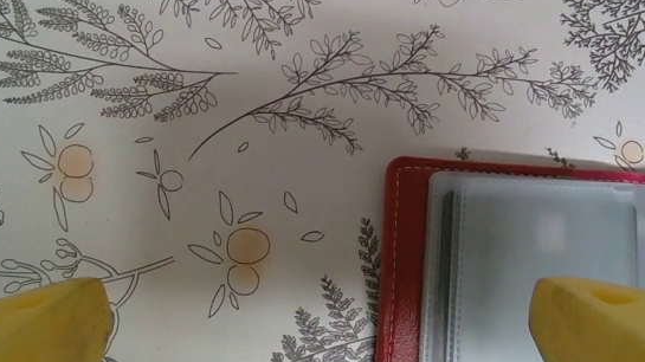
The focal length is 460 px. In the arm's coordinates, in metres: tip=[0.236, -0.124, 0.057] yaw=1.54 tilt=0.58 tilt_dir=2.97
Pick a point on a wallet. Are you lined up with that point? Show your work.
Wallet: at (475, 230)
Where the gripper would land: (322, 260)
Gap right in the picture ≈ 0.047 m
Gap up in the picture ≈ 0.007 m
Picture right, in the arm's axes = (cos(yaw), sin(yaw)) = (cos(1.54), sin(1.54)) = (0.031, 1.000)
Picture up, in the arm's axes = (-sin(yaw), cos(yaw)) = (-1.000, 0.031)
Move = gap right × picture right + gap up × picture up = 0.047 × (0.031, 1.000) + 0.007 × (-1.000, 0.031) = (-0.006, 0.047) m
New position = tip + move = (0.236, -0.124) + (-0.006, 0.047) = (0.230, -0.077) m
Length of the move = √((-0.006)² + 0.047²) = 0.047 m
Lined up (within 0.02 m)? 0.047 ≥ 0.02, so no
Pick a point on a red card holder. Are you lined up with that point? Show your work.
Red card holder: at (407, 180)
Where the gripper would land: (322, 260)
Gap right in the picture ≈ 0.026 m
Gap up in the picture ≈ 0.023 m
Picture right, in the arm's axes = (cos(yaw), sin(yaw)) = (cos(1.54), sin(1.54)) = (0.031, 1.000)
Picture up, in the arm's axes = (-sin(yaw), cos(yaw)) = (-1.000, 0.031)
Move = gap right × picture right + gap up × picture up = 0.026 × (0.031, 1.000) + 0.023 × (-1.000, 0.031) = (-0.022, 0.027) m
New position = tip + move = (0.236, -0.124) + (-0.022, 0.027) = (0.214, -0.097) m
Length of the move = √((-0.022)² + 0.027²) = 0.035 m
Lined up (within 0.02 m)? 0.035 ≥ 0.02, so no
